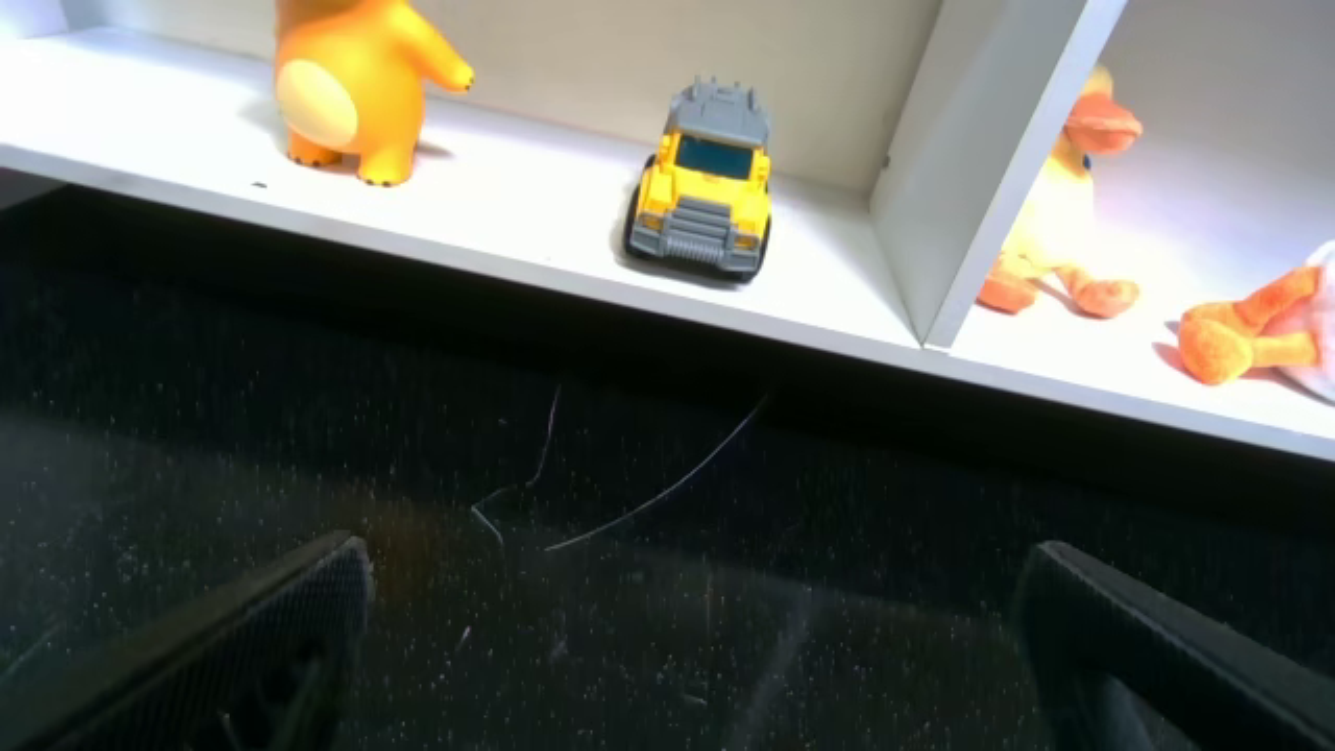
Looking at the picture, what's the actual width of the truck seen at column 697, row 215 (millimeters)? Around 52 millimeters
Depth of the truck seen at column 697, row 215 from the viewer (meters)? Around 0.269 meters
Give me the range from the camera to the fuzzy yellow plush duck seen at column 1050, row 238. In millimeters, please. Around 336 millimeters
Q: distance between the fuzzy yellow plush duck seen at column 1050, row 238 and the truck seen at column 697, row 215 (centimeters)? Around 19.3 centimeters
